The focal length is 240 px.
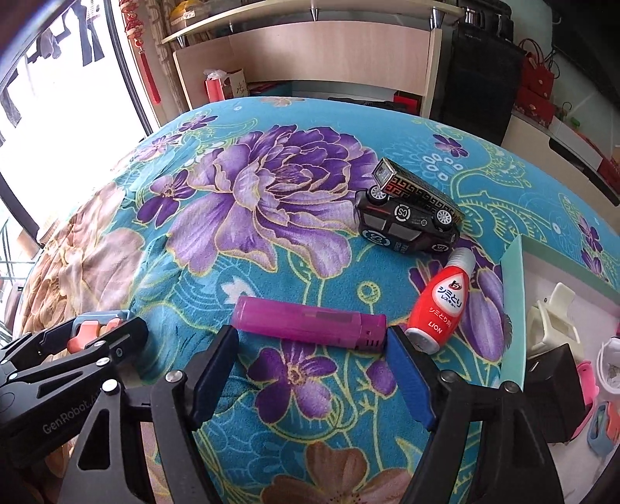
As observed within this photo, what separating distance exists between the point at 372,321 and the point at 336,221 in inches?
3.15

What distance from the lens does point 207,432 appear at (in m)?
0.092

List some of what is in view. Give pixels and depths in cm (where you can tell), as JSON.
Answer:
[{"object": "black toy car", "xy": [407, 225], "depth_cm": 13.1}, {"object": "pink lighter", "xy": [310, 322], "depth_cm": 11.4}, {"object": "pale green tray", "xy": [514, 310]}, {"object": "patterned box", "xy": [417, 190], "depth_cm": 13.0}, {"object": "red bottle", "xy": [441, 298], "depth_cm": 11.1}]

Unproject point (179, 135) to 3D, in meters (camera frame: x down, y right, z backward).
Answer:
(-0.198, -0.196, -0.281)

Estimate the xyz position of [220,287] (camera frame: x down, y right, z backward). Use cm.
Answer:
(1.3, -5.5, -14.1)

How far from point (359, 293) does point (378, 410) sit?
0.067 meters

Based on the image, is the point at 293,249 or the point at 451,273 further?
the point at 293,249

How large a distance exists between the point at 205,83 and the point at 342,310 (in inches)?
57.75

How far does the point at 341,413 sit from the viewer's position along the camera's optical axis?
98mm

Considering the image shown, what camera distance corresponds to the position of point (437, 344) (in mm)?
100

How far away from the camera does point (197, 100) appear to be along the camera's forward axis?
3.272 ft

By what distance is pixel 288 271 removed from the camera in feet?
0.474

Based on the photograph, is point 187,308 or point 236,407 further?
point 187,308

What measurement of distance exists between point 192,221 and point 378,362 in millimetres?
170

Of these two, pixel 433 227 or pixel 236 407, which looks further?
pixel 433 227

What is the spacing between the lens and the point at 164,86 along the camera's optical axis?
85.5 centimetres

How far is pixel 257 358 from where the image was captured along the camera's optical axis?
116mm

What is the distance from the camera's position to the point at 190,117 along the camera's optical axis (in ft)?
1.067
